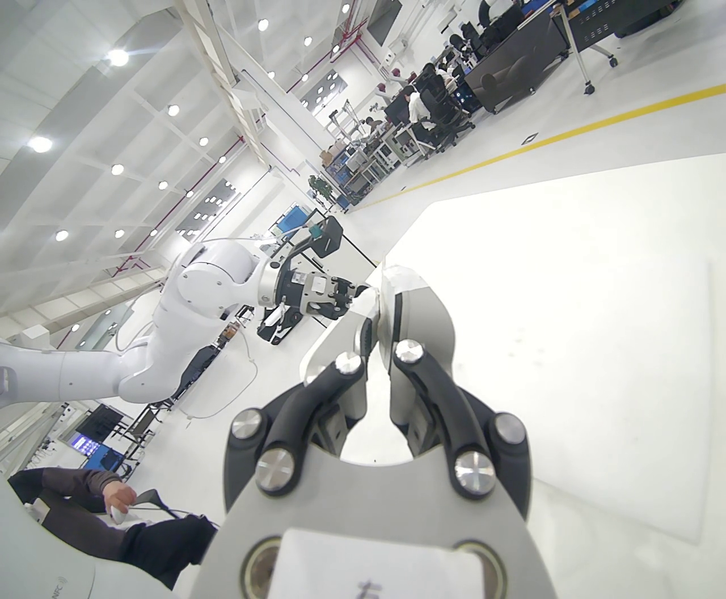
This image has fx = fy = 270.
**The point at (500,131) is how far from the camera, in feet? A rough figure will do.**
11 ft.

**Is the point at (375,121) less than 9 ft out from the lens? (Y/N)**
N.

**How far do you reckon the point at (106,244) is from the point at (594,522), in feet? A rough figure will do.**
23 ft.

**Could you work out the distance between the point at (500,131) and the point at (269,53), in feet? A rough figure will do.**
14 ft.

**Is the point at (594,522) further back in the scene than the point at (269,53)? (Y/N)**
N.

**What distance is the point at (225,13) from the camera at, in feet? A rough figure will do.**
10 ft.

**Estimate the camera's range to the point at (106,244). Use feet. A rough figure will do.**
15 ft.

